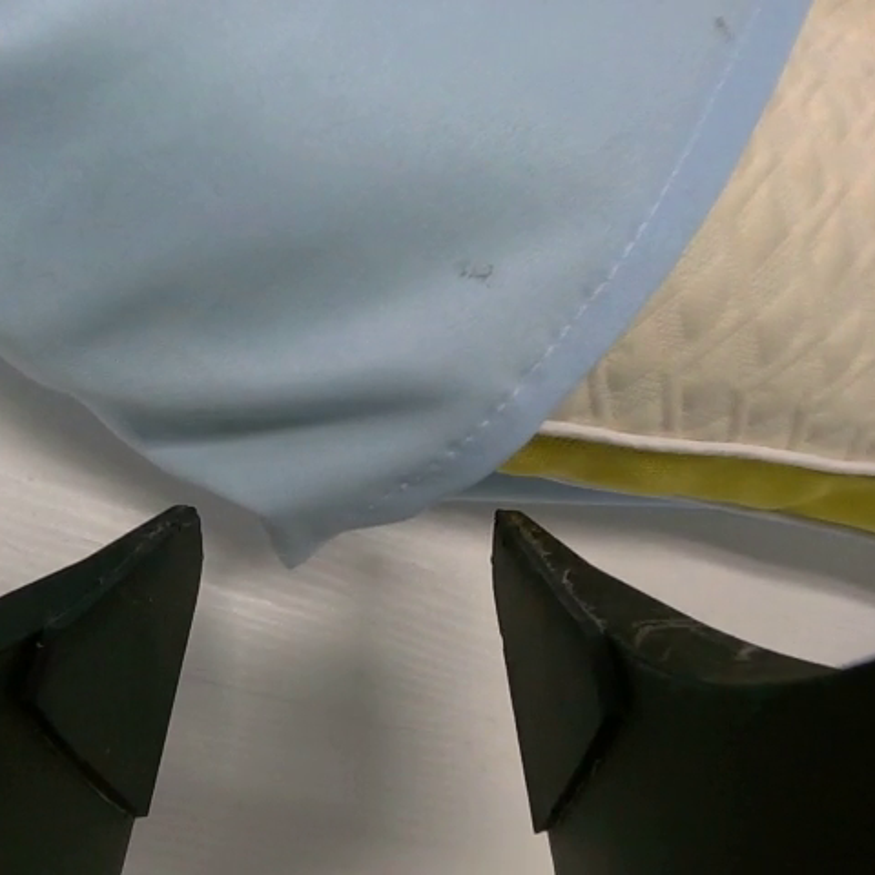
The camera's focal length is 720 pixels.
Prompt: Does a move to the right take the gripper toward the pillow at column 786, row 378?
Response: yes

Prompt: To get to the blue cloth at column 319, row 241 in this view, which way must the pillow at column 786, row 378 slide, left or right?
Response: left

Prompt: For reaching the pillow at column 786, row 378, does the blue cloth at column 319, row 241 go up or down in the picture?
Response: down

